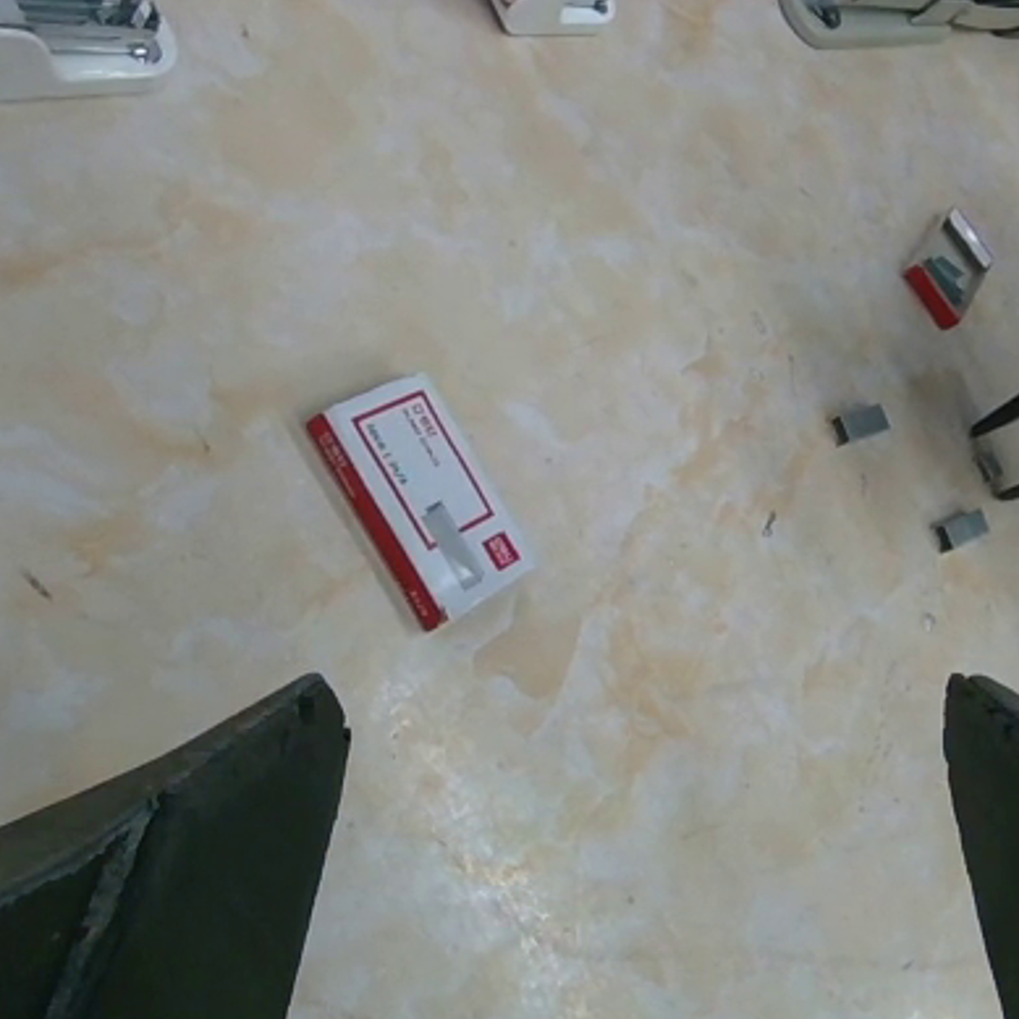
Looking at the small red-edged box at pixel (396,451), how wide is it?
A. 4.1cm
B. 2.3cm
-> A.
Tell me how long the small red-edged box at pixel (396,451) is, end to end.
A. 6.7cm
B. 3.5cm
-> A.
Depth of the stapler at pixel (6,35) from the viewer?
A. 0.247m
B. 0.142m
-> A.
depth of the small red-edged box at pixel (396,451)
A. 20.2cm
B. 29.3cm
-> B.
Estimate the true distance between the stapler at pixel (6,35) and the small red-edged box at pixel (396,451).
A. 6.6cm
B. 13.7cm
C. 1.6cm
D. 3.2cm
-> B.
